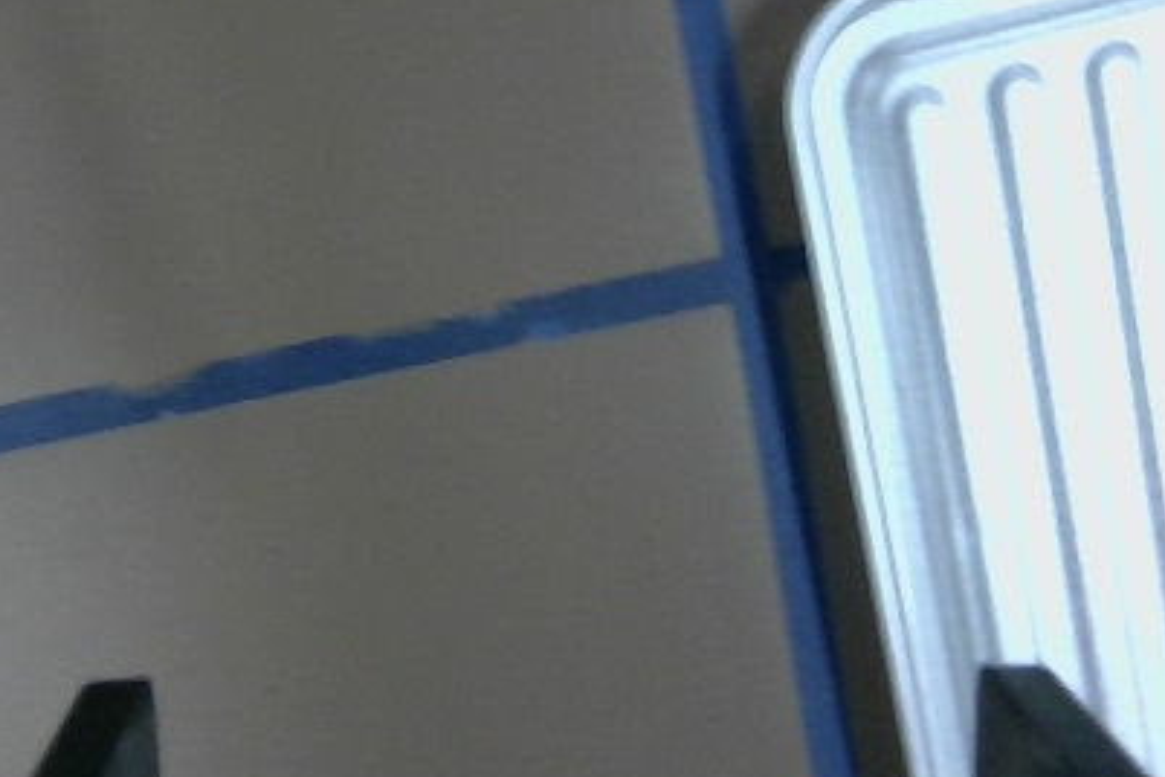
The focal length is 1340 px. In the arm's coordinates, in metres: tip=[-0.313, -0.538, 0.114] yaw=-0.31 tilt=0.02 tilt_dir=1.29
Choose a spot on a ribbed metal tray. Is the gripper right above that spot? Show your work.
Ribbed metal tray: at (1085, 137)
Spot straight below the gripper: (518, 449)
Gap right in the picture ≈ 0.116 m
Gap up in the picture ≈ 0.064 m
Picture right, in the arm's axes = (cos(yaw), sin(yaw)) = (cos(-0.31), sin(-0.31)) = (0.952, -0.305)
Picture up, in the arm's axes = (-sin(yaw), cos(yaw)) = (0.305, 0.952)
Move = gap right × picture right + gap up × picture up = 0.116 × (0.952, -0.305) + 0.064 × (0.305, 0.952) = (0.130, 0.026) m
New position = tip + move = (-0.313, -0.538) + (0.130, 0.026) = (-0.183, -0.512) m
Length of the move = √(0.130² + 0.026²) = 0.133 m
Lined up (within 0.02 m)? 0.133 ≥ 0.02, so no
